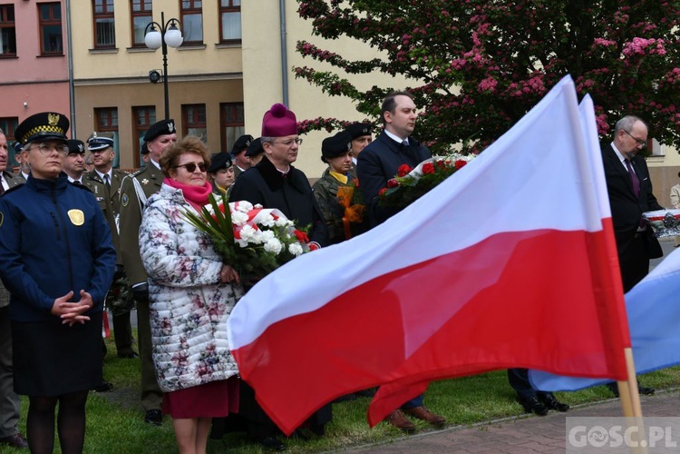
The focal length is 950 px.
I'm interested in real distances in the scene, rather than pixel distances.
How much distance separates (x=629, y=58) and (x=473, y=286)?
9.11m

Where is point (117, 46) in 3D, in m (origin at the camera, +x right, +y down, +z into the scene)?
(-7.94, -6.42, 34.00)

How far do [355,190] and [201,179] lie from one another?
2467 millimetres

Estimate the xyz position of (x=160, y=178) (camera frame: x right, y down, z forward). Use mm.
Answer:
(-1388, -376, 7391)

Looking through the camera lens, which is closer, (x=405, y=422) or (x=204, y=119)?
(x=405, y=422)

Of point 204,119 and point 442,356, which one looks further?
point 204,119

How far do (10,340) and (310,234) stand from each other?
7.20 ft

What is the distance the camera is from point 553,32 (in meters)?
12.9

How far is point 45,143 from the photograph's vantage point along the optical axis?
5.36 meters

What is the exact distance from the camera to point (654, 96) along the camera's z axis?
12.4 m

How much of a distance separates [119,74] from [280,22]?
25.4ft

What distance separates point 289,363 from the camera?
11.7 ft

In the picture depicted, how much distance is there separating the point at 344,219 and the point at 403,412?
65.9 inches

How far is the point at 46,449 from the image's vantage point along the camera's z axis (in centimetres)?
530

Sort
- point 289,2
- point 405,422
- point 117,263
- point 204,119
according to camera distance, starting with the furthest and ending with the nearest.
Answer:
1. point 204,119
2. point 289,2
3. point 117,263
4. point 405,422

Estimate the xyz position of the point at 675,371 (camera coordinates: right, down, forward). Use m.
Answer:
(3.16, 1.36, 8.97)

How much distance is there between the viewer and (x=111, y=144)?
952 cm

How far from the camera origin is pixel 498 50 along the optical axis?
13.0 metres

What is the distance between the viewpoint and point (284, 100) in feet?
97.2

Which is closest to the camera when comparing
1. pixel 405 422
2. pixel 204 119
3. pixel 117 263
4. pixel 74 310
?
pixel 74 310

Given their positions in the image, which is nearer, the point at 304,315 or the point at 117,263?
the point at 304,315

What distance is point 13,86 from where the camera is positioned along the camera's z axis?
3512 cm

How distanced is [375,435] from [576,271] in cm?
364
